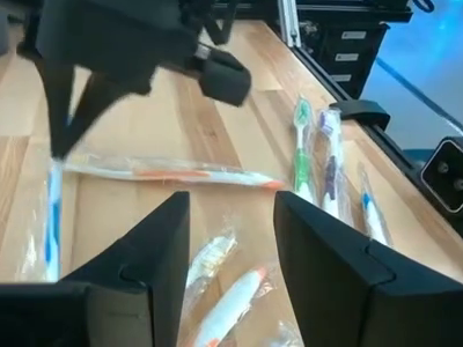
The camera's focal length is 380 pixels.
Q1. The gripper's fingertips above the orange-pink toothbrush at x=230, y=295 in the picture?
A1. Yes.

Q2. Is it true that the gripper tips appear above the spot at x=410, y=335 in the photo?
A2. Yes.

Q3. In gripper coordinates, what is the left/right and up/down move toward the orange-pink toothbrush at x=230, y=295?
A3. 0.01 m right and 0.10 m down.

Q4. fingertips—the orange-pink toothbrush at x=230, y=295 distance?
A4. 0.13 m.

